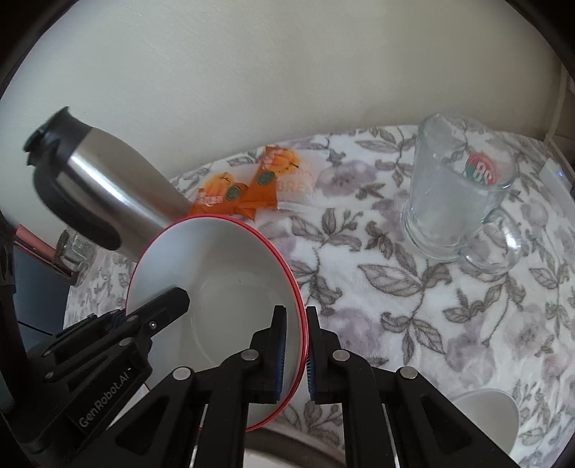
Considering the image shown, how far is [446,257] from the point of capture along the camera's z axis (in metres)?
0.173

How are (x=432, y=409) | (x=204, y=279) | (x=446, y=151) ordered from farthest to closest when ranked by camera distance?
(x=204, y=279), (x=446, y=151), (x=432, y=409)

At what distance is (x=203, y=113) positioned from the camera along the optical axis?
293 mm

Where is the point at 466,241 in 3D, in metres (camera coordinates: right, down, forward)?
(0.150, -0.011, 0.147)

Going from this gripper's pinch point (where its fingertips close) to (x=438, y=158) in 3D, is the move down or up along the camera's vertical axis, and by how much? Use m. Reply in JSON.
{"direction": "up", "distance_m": 0.094}

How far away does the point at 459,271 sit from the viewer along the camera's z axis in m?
0.167

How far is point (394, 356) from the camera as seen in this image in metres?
0.161

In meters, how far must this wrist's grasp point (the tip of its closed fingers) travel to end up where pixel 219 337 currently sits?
0.059

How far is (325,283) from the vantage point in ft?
0.678

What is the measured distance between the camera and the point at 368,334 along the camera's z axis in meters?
0.177

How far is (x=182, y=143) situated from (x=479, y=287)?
0.493 m

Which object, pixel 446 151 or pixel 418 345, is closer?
pixel 446 151

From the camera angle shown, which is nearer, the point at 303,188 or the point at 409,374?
the point at 409,374

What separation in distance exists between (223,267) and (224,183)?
0.154 metres

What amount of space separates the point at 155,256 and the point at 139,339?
52 mm

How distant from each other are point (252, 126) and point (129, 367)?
36.9 cm

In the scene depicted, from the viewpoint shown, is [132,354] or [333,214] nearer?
[132,354]

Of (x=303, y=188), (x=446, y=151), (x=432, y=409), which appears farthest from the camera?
(x=303, y=188)

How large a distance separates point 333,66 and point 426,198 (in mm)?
242

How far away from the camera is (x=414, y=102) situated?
0.252 metres

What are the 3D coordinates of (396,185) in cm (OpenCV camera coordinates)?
(12.2, -7.9, 22.6)

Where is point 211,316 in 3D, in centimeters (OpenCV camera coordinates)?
(-5.8, 4.6, 15.0)

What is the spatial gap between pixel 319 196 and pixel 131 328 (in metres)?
0.222

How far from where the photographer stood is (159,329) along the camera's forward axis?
0.109 meters

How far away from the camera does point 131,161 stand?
189mm

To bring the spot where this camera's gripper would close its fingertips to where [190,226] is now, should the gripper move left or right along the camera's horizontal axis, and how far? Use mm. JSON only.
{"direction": "left", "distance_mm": 57}

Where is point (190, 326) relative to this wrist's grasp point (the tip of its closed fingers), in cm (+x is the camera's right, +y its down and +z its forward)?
(-7.7, 1.8, 1.8)
